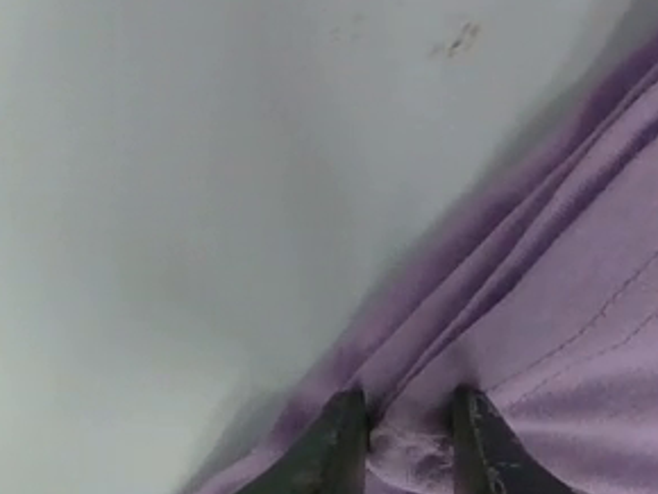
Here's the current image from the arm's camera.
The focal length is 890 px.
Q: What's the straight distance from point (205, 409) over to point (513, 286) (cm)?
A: about 5.7 cm
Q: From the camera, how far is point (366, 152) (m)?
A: about 0.134 m
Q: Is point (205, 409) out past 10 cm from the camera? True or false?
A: true
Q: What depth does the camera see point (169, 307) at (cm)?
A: about 14.7 cm
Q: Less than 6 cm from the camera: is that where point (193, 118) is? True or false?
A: false
